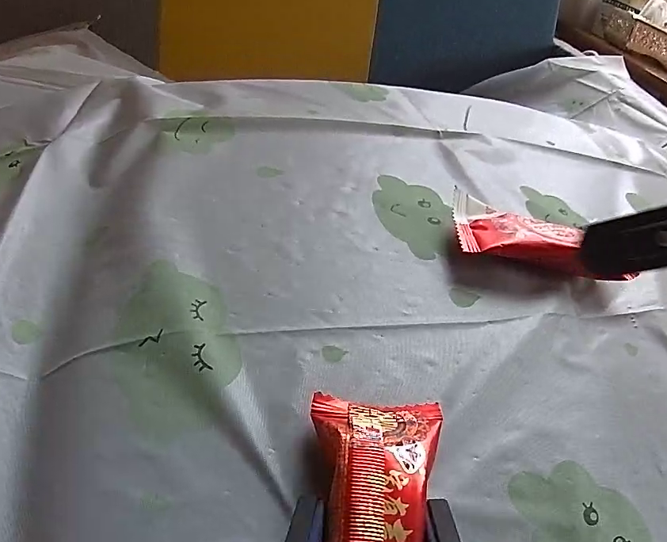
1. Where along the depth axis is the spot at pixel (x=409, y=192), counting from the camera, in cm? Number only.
25
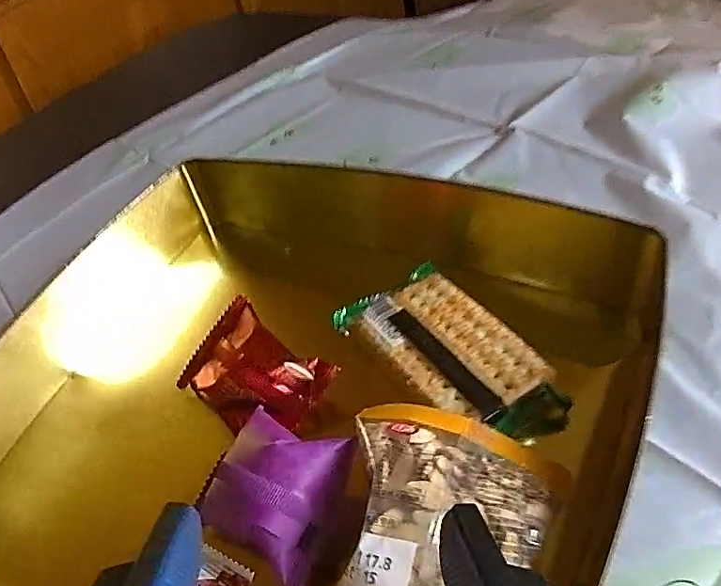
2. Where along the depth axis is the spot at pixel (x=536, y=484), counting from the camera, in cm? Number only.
17
